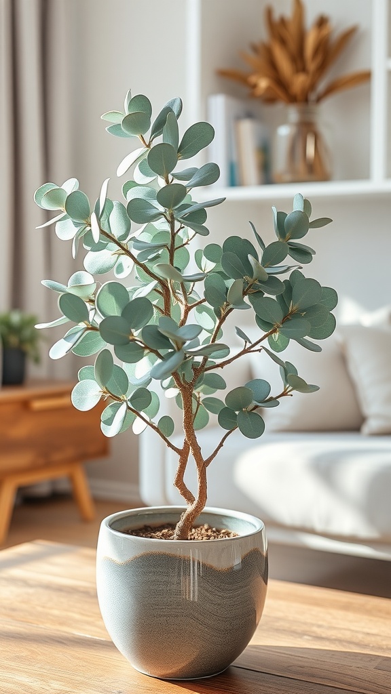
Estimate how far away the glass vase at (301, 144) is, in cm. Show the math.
Edge pixels: (301, 104), (301, 182)
True size ~ 27.6 cm
Size in the image = 182 - 104 = 78 px
Focal length ~ 810 px
Depth = focal length * true size / size in the image = 810 * 27.6 / 78 = 286.6 cm
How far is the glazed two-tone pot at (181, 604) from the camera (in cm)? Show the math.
Edge pixels: (179, 506), (179, 679)
True size ~ 16.9 cm
Size in the image = 679 - 506 = 173 px
Depth = focal length * true size / size in the image = 810 * 16.9 / 173 = 79.1 cm
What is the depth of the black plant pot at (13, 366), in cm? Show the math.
Edge pixels: (14, 347), (13, 386)
True size ~ 14.3 cm
Size in the image = sqrt((14 - 13)**2 + (386 - 347)**2) = 39 px
Depth = focal length * true size / size in the image = 810 * 14.3 / 39 = 297.0 cm
